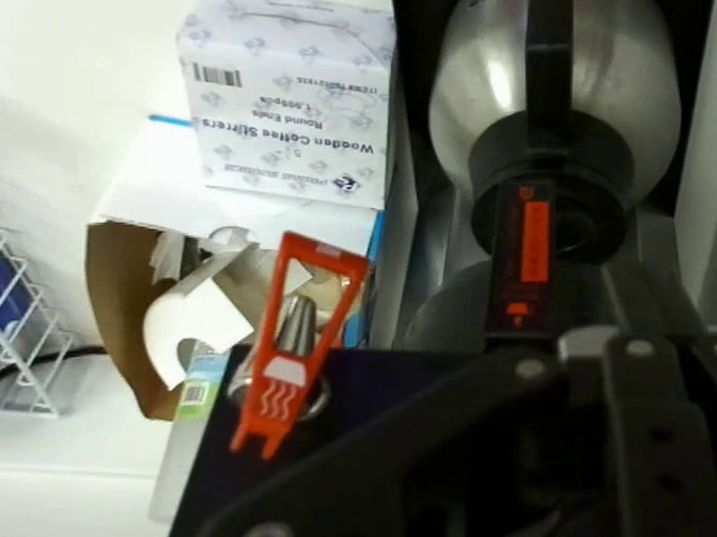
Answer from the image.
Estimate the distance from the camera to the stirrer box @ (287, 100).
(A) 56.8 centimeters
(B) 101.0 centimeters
A

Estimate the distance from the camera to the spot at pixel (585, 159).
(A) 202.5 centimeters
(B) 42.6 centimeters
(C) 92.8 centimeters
B

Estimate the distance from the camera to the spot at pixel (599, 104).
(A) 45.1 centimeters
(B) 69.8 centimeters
A

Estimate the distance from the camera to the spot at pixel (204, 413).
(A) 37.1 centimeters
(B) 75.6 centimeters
B

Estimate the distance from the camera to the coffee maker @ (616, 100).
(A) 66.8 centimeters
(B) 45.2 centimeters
B

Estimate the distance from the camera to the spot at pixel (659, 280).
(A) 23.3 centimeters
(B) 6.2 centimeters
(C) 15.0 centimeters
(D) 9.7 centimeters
C

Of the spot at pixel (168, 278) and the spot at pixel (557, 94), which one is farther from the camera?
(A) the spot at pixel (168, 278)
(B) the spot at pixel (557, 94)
A

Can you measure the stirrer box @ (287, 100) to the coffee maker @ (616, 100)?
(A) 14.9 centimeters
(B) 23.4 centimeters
B

